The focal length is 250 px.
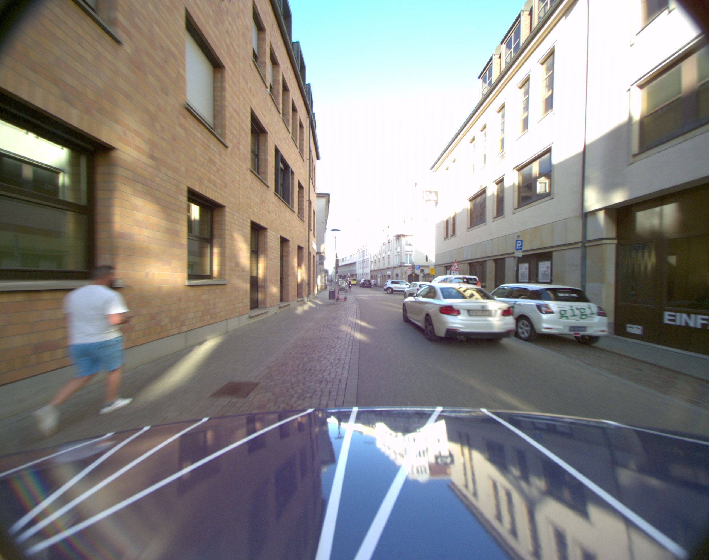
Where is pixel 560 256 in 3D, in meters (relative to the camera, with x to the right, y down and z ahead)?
(7.97, -1.03, 9.72)

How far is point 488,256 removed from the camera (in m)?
14.6

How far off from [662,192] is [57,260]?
496 inches

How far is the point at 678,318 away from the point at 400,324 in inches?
282

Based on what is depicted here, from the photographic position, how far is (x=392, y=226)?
3977 centimetres

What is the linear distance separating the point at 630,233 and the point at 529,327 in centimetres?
506

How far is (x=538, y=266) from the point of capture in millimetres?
11068

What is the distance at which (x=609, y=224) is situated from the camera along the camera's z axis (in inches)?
313

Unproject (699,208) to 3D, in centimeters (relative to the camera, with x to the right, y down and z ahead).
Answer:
(830, -179, 601)

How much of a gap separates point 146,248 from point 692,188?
11.8 meters

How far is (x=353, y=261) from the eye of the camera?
73.7 meters

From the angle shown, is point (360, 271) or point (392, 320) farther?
point (360, 271)

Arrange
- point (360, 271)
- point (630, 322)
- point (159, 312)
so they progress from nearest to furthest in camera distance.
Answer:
point (159, 312), point (630, 322), point (360, 271)

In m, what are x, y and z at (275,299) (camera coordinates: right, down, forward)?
(-3.48, 0.73, 10.80)

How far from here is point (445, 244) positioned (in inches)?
831

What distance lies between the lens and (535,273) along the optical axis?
11.2 meters

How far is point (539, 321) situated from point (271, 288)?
29.7ft

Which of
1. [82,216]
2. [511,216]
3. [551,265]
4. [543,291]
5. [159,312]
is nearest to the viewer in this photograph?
[82,216]

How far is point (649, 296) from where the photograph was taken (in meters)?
7.11

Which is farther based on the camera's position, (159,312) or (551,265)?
(551,265)

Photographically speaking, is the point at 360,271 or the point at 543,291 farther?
the point at 360,271

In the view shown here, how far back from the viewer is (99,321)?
260 cm

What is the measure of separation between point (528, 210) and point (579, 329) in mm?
7778
